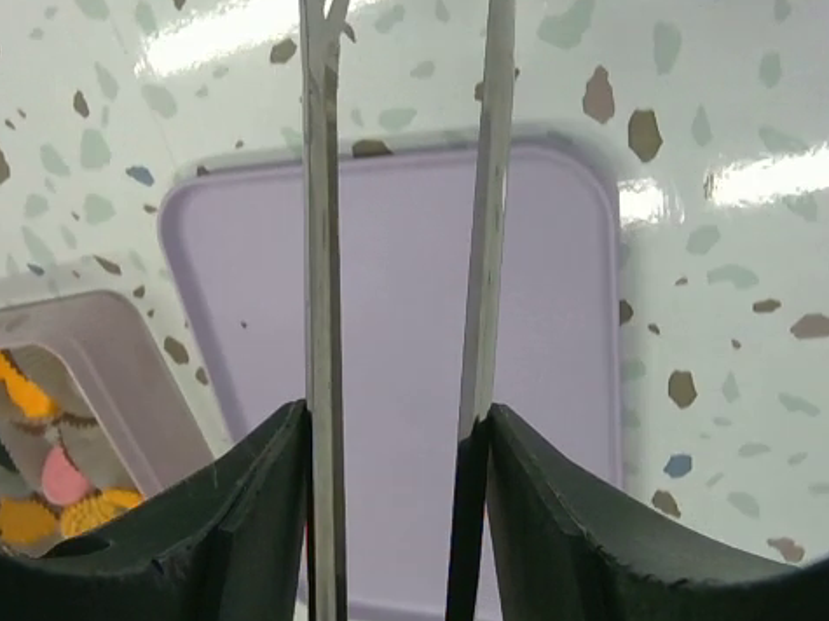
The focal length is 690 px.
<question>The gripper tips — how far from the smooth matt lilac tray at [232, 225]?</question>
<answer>I'd put it at 8.7 inches.</answer>
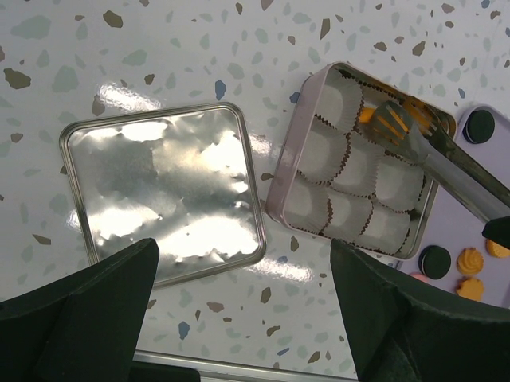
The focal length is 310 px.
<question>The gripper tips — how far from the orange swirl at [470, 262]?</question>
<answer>I'd put it at 17.0 inches.</answer>
